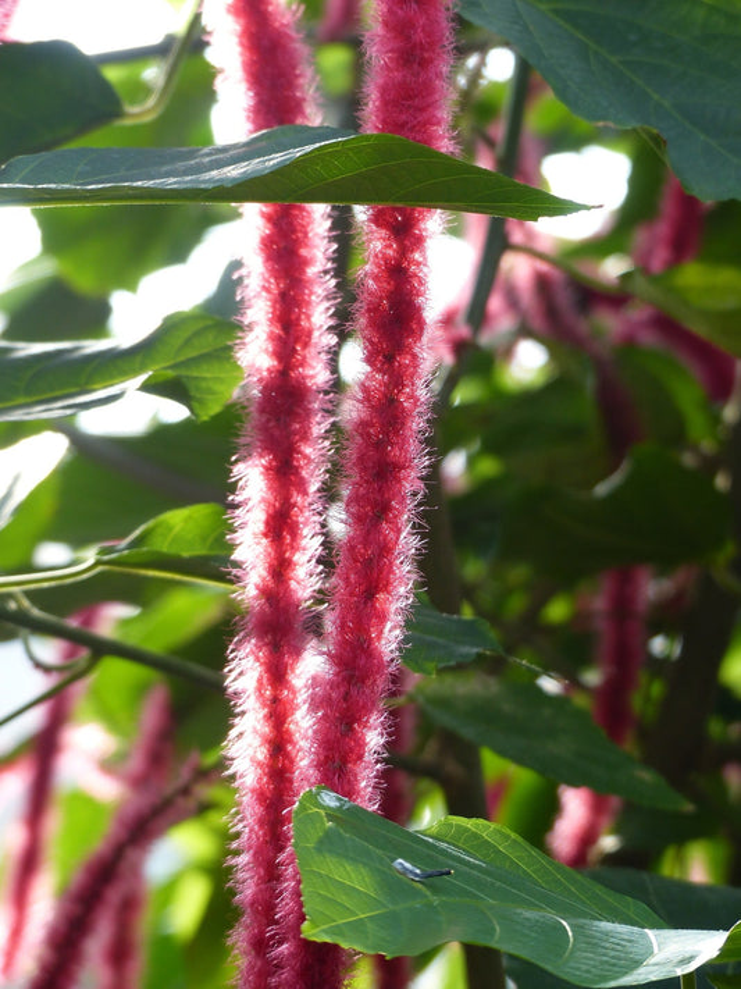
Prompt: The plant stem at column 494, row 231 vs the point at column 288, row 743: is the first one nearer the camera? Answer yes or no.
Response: no

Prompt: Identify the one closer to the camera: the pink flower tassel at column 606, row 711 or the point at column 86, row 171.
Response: In this photo, of the pink flower tassel at column 606, row 711 and the point at column 86, row 171, the one closer to the camera is the point at column 86, row 171.

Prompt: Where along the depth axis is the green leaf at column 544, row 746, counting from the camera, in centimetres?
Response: Relative to the camera, the green leaf at column 544, row 746 sits at a depth of 69.3 centimetres.

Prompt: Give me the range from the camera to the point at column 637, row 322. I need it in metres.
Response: The range from the camera to the point at column 637, row 322 is 1.040 metres.

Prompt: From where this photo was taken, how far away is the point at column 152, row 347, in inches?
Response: In this image, the depth of the point at column 152, row 347 is roughly 25.6 inches.

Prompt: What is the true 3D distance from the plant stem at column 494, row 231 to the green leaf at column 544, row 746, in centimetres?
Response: Measured in 3D, the distance from the plant stem at column 494, row 231 to the green leaf at column 544, row 746 is 23.0 centimetres.

